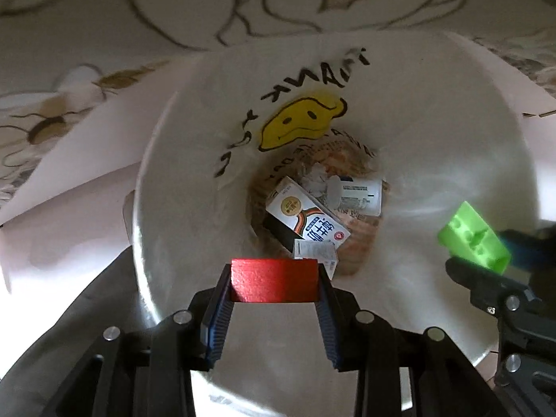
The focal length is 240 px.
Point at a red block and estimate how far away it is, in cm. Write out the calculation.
Position in the image: (268, 280)
Opposite edges: (231, 280), (317, 280)
Apparent span = 317 - 231 = 86 px
Actual span ≈ 3.8 cm
Depth = focal length · actual span / apparent span = 240 · 3.8 / 86 = 10.6 cm
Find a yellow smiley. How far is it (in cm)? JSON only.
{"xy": [305, 119], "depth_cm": 23.4}
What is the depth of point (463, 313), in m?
0.143
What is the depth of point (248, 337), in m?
0.158
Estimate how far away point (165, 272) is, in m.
0.114
